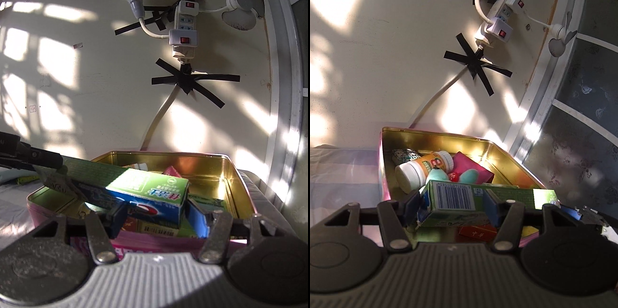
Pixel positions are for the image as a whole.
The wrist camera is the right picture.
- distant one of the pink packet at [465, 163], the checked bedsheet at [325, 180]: pink packet
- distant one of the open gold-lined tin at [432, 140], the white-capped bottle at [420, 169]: open gold-lined tin
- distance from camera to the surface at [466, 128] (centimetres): 52.1
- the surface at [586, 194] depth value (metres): 0.451
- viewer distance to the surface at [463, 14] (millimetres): 314
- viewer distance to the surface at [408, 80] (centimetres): 34.7
